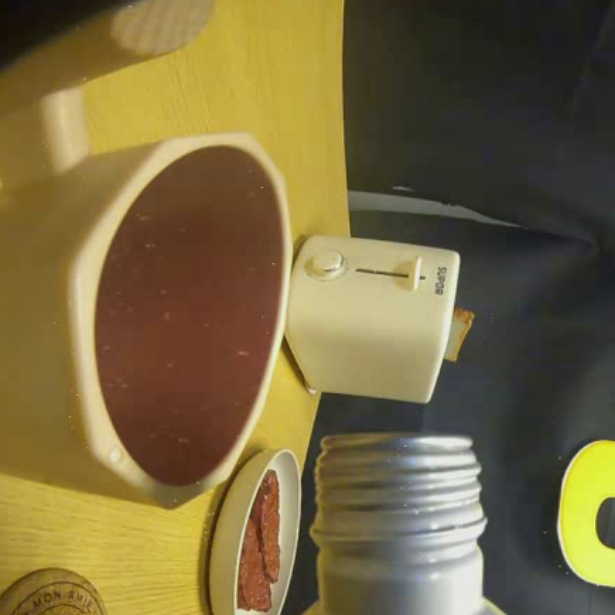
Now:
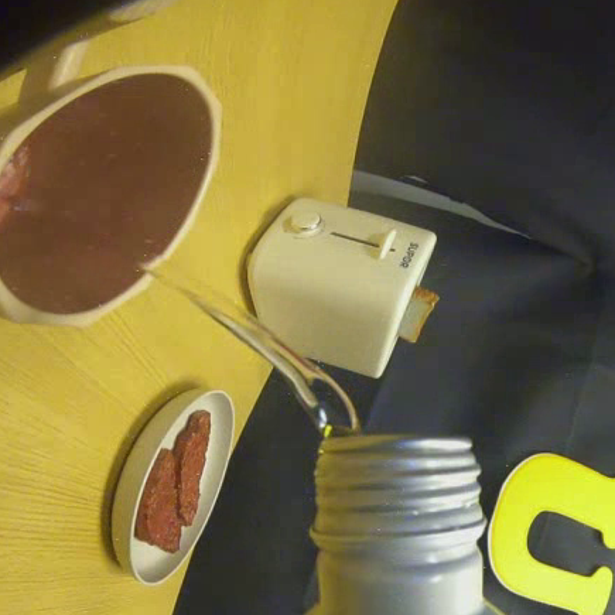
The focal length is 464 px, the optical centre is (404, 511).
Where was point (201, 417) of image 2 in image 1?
[270, 478]
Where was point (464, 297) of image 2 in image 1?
[488, 303]
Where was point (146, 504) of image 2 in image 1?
[241, 575]
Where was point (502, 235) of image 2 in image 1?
[502, 230]
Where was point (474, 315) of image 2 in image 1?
[499, 319]
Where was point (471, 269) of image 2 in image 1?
[487, 273]
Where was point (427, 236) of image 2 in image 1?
[451, 257]
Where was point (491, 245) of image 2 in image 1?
[497, 244]
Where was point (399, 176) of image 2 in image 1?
[385, 188]
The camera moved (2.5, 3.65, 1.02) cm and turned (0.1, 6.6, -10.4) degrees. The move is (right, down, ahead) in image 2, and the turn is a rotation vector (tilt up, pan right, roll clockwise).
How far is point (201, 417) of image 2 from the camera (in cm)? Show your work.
In image 1: (270, 478)
Lens distortion: too large to triangulate
Depth ≈ 39.0 cm
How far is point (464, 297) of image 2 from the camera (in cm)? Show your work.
In image 1: (488, 303)
Lens distortion: too large to triangulate
Depth ≈ 83.6 cm
